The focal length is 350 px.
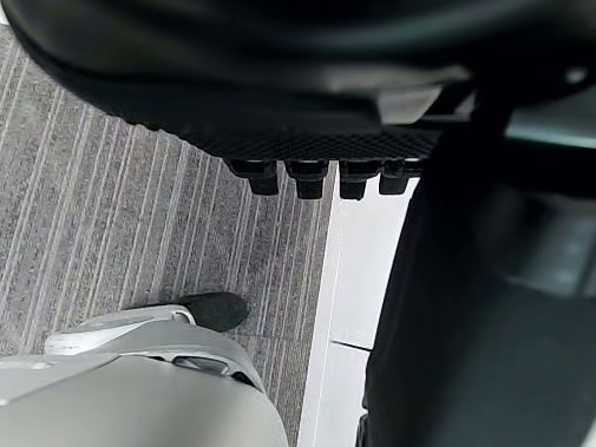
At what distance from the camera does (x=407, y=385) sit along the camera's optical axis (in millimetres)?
48

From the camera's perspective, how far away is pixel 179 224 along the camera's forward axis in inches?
25.25

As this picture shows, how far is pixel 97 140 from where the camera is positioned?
645mm

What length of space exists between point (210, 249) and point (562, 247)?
63.6cm

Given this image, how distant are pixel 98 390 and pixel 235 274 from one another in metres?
0.500

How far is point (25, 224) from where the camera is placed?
1.947ft

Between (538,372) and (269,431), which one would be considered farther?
(269,431)

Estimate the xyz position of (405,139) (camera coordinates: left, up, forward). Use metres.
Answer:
(-0.019, 0.014, 0.061)

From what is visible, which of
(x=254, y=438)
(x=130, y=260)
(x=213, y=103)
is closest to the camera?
(x=213, y=103)

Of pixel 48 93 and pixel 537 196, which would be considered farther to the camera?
pixel 48 93

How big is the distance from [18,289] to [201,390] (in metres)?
0.563

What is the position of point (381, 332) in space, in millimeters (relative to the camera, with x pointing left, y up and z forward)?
(-15, -19, 59)

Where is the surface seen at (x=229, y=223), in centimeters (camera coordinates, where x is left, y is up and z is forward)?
(12.3, -0.1, 66.0)

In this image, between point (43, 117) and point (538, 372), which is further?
point (43, 117)

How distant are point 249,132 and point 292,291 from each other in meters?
0.609

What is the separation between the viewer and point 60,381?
14.7 centimetres

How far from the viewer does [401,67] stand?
48mm

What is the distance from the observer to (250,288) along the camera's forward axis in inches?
25.27

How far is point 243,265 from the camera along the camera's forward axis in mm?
648

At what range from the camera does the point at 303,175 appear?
4.25 inches

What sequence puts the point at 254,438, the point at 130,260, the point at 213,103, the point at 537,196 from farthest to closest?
the point at 130,260 → the point at 254,438 → the point at 213,103 → the point at 537,196

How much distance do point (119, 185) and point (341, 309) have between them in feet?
1.420

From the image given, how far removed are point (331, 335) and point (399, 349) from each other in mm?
513
